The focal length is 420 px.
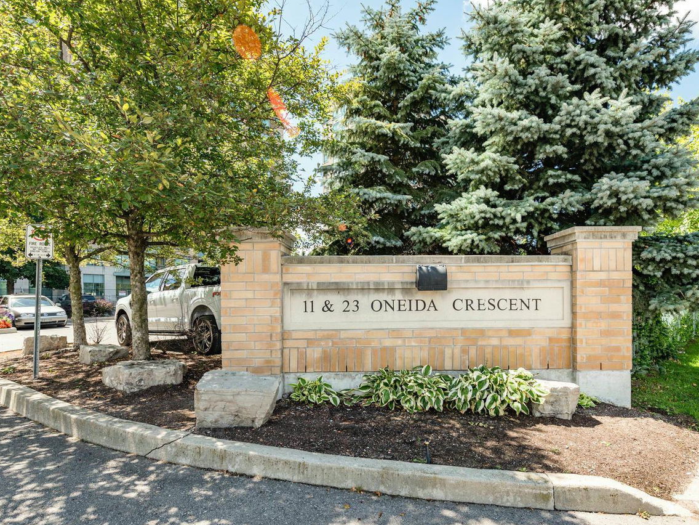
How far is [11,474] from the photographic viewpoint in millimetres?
3528

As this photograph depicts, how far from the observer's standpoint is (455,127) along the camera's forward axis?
7.60 m

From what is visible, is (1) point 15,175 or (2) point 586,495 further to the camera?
(1) point 15,175

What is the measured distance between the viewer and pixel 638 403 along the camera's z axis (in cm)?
509

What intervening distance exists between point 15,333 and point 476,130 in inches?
652

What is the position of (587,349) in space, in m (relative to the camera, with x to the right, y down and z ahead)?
(2.89, 1.05, 4.81)

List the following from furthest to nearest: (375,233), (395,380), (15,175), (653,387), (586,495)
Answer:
(375,233) → (653,387) → (395,380) → (15,175) → (586,495)

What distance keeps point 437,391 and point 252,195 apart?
2963 millimetres

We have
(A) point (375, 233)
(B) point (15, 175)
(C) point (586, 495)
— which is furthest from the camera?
(A) point (375, 233)

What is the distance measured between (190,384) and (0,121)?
3.40 meters

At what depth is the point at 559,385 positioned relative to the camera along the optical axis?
4.29 metres

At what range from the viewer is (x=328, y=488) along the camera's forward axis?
3.21 metres

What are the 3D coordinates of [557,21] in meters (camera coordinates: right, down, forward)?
(3.58, -4.13, 6.86)

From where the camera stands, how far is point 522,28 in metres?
6.59

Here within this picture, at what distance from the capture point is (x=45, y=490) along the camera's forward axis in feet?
10.7

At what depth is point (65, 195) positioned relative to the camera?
4.40 meters

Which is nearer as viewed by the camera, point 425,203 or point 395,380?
point 395,380

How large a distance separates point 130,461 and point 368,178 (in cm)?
659

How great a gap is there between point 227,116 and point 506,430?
4.62m

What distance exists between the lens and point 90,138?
3.61 metres

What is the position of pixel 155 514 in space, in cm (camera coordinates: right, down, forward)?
(-126, 166, 287)

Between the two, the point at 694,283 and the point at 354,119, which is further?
the point at 354,119

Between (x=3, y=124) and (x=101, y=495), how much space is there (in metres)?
3.29
